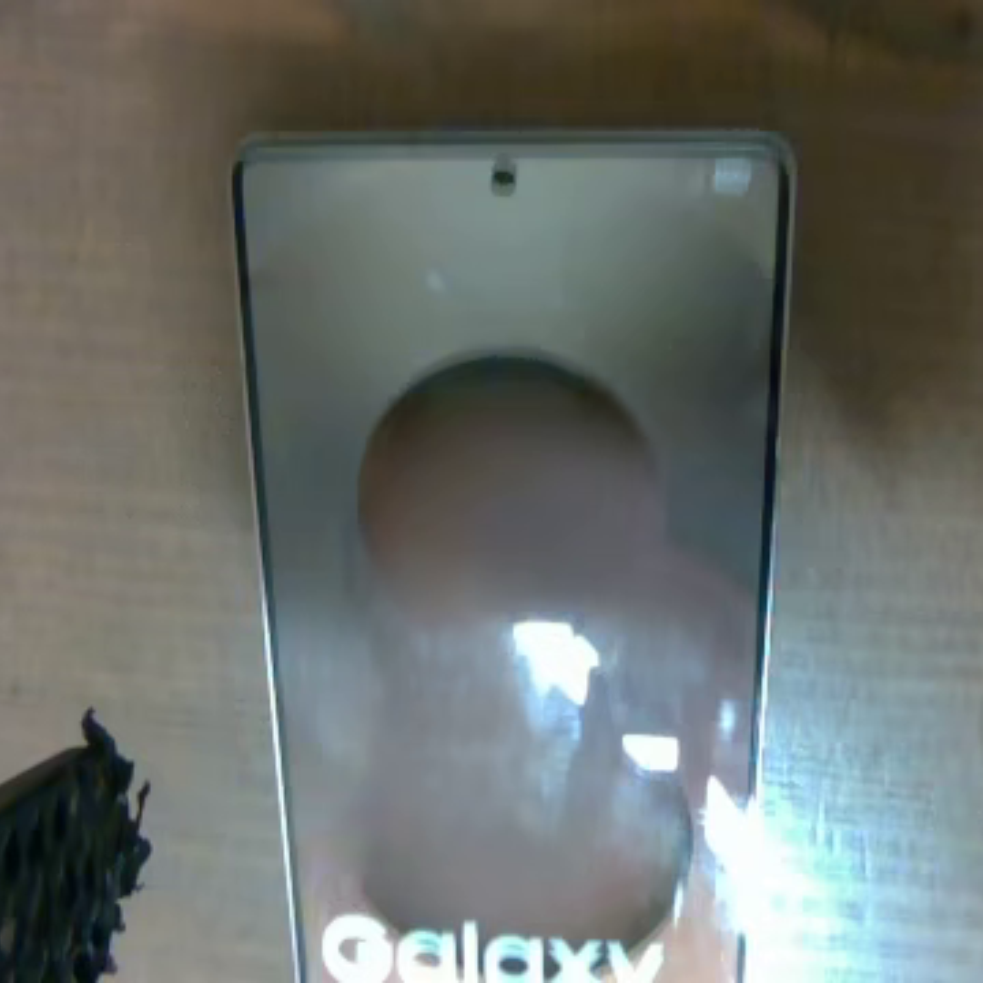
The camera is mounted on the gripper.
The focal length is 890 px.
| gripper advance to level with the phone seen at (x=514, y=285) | 5.2 centimeters |
